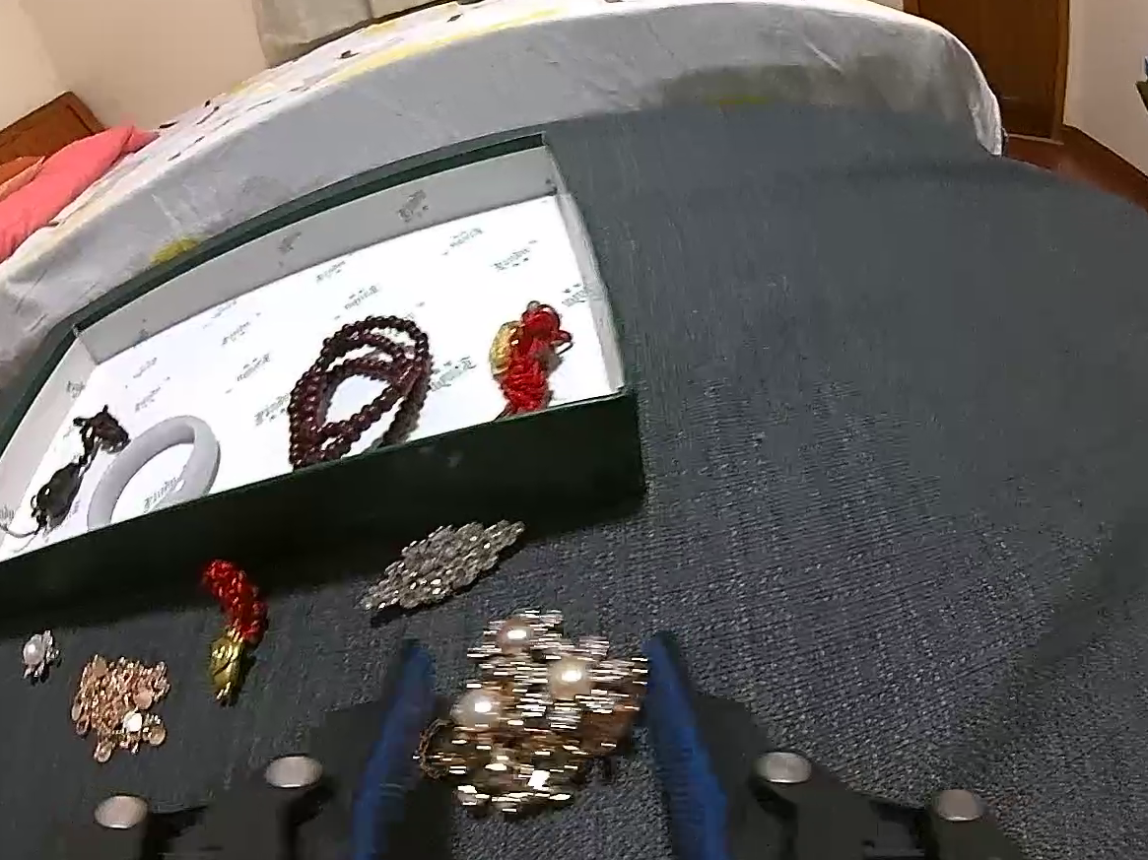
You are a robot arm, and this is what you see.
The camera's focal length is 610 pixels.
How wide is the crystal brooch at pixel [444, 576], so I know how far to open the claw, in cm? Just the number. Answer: 1.6
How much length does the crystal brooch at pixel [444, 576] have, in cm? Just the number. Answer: 4.4
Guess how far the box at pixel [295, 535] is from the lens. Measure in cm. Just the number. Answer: 15.8
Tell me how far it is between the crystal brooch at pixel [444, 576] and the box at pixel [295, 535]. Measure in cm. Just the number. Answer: 4.6
